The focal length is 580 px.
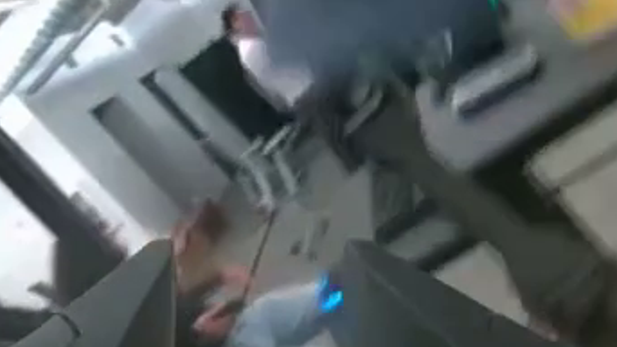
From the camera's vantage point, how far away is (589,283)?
2.042ft

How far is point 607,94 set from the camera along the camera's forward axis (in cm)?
90.0

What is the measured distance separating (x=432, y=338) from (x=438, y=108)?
116.6 centimetres

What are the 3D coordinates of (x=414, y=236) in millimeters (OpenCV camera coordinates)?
(178, 109, 1065)

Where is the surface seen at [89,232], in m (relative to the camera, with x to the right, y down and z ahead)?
(-0.251, 0.068, 0.638)

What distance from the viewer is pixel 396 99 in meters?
0.71

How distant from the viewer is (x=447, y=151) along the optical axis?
1.04m

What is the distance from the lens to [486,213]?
2.131ft

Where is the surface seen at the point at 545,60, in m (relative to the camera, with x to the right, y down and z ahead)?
(0.392, -0.192, 1.059)

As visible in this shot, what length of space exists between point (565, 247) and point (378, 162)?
0.21 meters

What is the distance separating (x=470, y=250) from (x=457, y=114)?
0.26 meters

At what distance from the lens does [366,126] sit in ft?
2.32

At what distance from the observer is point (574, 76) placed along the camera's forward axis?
95.1 cm

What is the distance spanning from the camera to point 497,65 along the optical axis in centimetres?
113.4

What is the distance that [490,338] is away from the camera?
0.07 meters

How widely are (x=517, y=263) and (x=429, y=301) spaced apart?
0.58 metres
